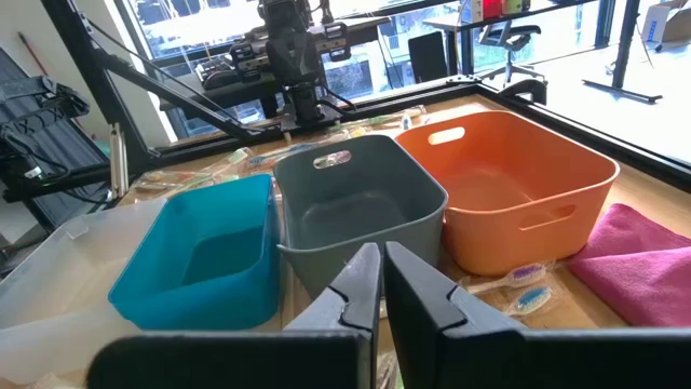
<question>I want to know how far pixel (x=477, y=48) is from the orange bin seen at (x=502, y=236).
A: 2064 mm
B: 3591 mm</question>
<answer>B</answer>
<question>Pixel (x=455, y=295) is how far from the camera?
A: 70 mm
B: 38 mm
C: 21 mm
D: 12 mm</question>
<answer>A</answer>
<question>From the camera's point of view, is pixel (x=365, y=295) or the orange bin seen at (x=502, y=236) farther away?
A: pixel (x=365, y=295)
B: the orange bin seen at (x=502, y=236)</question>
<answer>B</answer>
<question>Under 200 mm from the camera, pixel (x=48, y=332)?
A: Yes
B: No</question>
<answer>B</answer>
